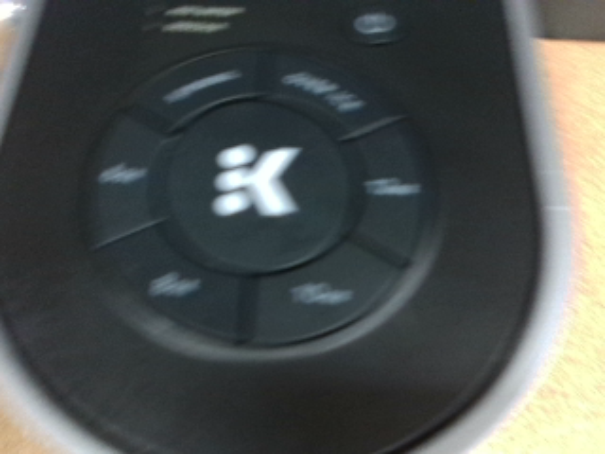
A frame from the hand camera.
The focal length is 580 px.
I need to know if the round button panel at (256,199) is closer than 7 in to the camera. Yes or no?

yes

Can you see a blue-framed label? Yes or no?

no

